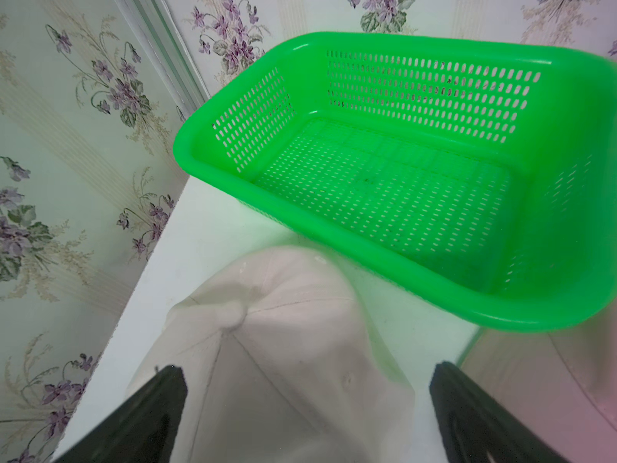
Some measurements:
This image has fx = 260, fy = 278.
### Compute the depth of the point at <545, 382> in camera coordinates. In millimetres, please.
Around 171 mm.

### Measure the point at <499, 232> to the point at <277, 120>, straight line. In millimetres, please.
Around 302 mm.

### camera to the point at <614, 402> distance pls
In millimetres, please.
Around 147 mm.

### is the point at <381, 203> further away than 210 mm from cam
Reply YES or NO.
YES.

